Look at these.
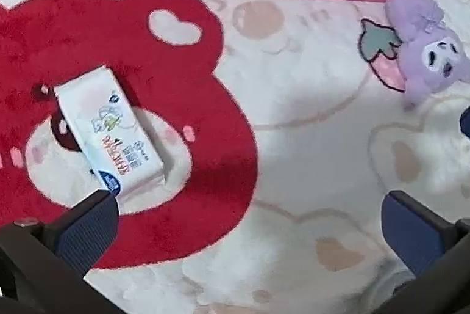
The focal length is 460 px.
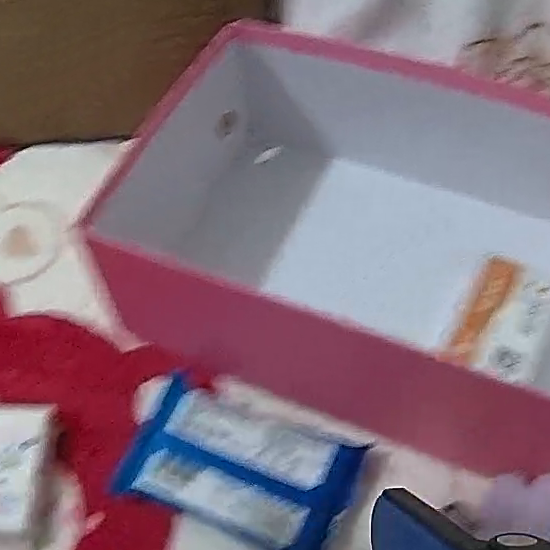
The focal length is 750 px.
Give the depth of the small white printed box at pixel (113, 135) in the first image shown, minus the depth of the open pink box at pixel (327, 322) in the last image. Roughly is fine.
-5 cm
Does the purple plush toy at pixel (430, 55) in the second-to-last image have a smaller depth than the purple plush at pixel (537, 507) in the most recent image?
no
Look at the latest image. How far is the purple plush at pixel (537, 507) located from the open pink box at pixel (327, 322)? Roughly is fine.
around 14 cm
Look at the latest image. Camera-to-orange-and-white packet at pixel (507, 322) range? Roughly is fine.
around 40 cm
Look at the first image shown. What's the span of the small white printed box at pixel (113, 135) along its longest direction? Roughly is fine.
around 9 cm
